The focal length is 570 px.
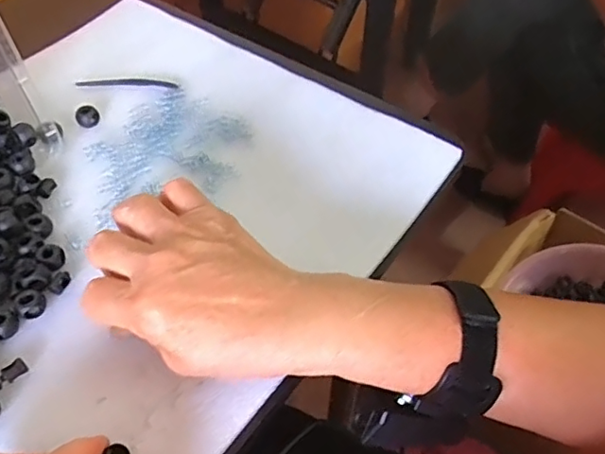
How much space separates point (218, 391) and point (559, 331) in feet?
0.63

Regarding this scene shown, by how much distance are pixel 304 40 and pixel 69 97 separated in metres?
0.52

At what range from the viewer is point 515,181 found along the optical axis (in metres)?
1.33

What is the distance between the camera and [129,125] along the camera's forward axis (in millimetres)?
464

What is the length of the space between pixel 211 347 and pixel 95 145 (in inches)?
9.24

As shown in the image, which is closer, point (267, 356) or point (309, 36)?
point (267, 356)

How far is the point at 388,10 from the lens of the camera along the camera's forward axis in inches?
30.04

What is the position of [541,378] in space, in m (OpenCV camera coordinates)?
(0.130, 0.083, 0.309)

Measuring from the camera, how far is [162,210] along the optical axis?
0.32 meters

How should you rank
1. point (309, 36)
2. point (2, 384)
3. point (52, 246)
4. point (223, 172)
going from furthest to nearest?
1. point (309, 36)
2. point (223, 172)
3. point (52, 246)
4. point (2, 384)

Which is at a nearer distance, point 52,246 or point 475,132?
point 52,246

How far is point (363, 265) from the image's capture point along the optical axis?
1.318 feet

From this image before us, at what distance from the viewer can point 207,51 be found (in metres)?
0.52

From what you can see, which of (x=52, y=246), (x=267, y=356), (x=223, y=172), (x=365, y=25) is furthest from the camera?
(x=365, y=25)

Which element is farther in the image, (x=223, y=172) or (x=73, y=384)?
(x=223, y=172)

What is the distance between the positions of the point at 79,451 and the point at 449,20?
1.22 m

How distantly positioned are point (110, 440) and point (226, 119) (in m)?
0.26

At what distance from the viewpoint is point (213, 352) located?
0.29 metres

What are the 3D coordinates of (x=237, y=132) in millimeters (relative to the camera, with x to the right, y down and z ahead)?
(-52, -75, 460)

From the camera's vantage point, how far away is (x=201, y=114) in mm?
471

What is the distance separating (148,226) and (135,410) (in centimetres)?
10.4

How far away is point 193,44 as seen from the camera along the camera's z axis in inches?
20.84

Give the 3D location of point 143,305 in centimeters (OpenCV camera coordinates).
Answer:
(-7.7, 3.8, 27.8)
